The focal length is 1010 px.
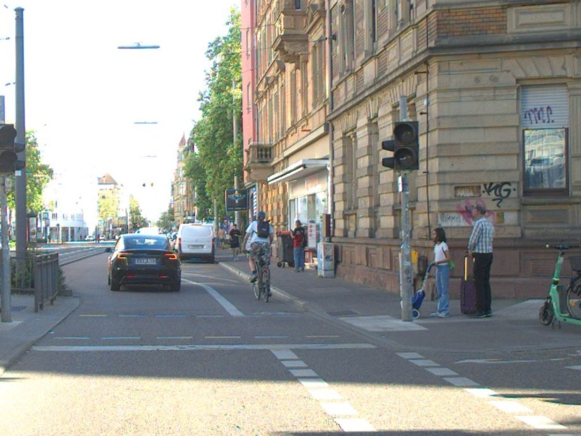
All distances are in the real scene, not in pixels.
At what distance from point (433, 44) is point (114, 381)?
12.8 metres

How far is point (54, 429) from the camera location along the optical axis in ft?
24.4

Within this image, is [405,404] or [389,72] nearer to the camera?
[405,404]

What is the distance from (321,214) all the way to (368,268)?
6136mm

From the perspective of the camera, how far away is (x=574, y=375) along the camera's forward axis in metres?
10.3

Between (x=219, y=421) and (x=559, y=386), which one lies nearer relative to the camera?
(x=219, y=421)

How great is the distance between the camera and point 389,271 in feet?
78.7

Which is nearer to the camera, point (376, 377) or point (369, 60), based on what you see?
point (376, 377)

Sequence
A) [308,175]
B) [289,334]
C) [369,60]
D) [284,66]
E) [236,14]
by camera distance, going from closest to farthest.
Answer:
1. [289,334]
2. [369,60]
3. [308,175]
4. [284,66]
5. [236,14]

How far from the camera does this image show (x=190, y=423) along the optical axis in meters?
7.65

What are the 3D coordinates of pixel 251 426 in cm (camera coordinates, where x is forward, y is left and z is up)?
(754, 29, -149)

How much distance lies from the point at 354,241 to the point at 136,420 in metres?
21.0

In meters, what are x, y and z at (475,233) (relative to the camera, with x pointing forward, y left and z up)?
(16.78, -2.99, -0.24)

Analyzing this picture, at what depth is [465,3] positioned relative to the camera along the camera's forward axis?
2020 cm

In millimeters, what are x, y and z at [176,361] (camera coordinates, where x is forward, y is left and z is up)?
(11077, 1262, -1517)

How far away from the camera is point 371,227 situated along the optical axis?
2679cm

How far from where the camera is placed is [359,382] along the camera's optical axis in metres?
9.79

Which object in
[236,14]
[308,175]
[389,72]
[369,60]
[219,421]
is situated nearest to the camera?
[219,421]

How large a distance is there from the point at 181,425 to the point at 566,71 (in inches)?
568

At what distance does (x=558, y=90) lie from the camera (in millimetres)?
19763

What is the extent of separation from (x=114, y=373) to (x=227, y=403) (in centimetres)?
204

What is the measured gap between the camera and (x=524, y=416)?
26.8 feet

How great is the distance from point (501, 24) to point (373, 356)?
10.4 meters
